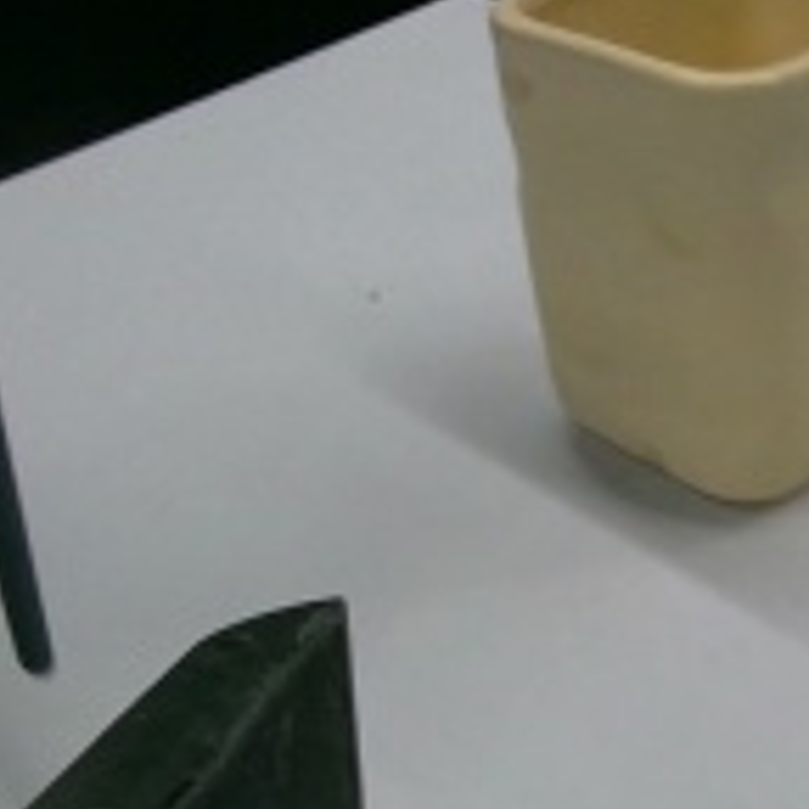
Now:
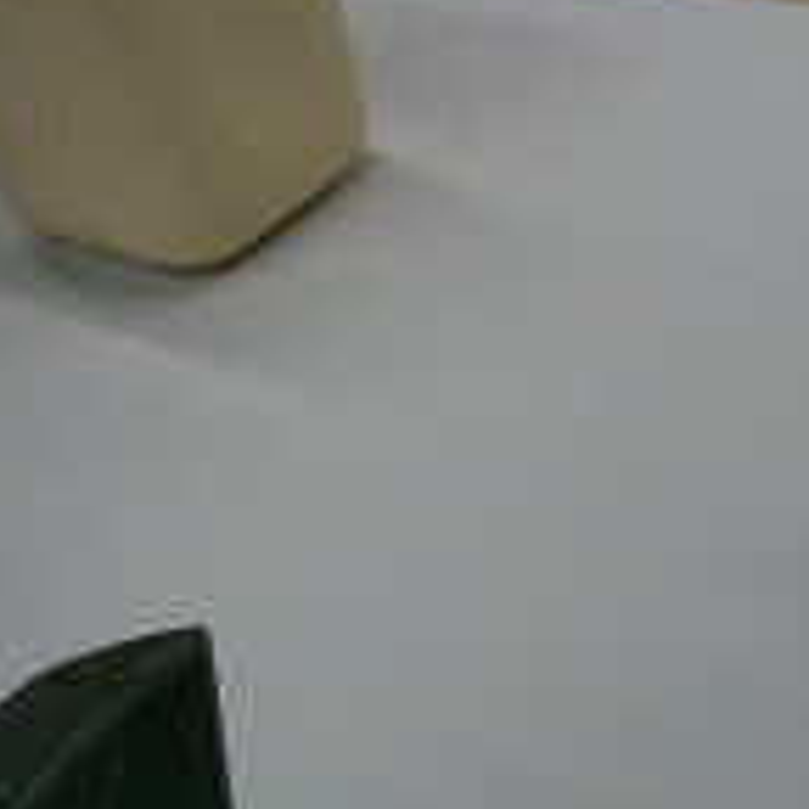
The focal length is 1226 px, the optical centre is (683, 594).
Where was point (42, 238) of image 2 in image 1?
[579, 429]
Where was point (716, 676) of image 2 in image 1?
out of view
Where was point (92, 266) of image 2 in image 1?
[632, 472]
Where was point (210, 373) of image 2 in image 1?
[764, 634]
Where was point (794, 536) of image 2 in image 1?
out of view
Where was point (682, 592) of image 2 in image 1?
out of view
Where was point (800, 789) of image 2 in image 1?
out of view
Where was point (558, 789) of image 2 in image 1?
out of view
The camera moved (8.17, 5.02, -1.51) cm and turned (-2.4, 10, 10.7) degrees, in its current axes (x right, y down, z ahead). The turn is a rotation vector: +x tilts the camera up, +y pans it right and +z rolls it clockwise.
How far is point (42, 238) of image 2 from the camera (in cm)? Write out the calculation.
Same point in image 1: (579, 429)
Lens distortion: small
Corrected for the turn = (579, 429) rotated by (2.4, -10, -10.7) degrees = (322, 414)
Shift in x = 322 - 42 = 280 px
Pixels from centre = 322 - 683 = -361 px
Depth = (focal length * move right - pixels from centre * move ahead) / shift = (1226 * 8.17 - (-361) * (-1.51)) / 280 = (10016.42 - 545.11) / 280 = 9471.31 / 280 = 33.8 cm
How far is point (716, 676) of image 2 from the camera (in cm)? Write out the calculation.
Same point in image 1: out of view, so can't triangulate
Depth ~ 21.6 cm
